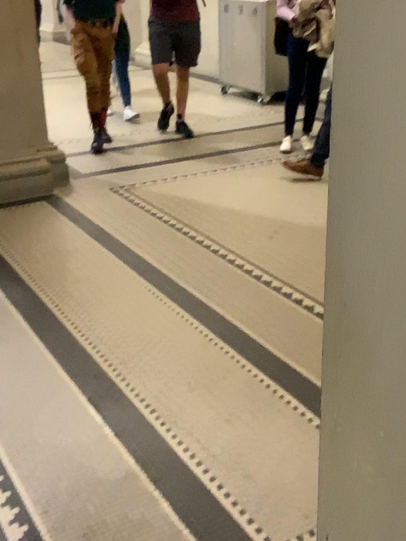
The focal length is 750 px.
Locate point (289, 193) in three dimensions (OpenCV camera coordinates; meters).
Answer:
(0.55, -0.49, 4.71)

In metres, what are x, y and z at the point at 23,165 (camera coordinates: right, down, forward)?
(-1.15, -0.68, 4.80)

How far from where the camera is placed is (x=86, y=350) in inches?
116

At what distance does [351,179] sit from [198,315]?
225 cm

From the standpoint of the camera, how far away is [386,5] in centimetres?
87

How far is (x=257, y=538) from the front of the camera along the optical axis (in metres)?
2.00

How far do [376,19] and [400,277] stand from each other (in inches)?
12.6

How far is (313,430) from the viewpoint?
2447mm

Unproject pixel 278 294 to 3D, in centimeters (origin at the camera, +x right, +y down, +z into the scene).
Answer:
(34, 11, 337)

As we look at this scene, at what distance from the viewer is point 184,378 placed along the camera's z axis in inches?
108

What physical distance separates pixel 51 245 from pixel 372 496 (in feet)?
10.3

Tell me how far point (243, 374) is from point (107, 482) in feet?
2.36

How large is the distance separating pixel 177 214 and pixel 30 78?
4.36ft

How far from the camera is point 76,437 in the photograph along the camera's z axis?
243cm

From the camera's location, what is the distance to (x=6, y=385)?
108 inches

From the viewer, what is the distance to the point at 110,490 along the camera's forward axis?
86.3 inches

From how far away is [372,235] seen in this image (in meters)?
0.97
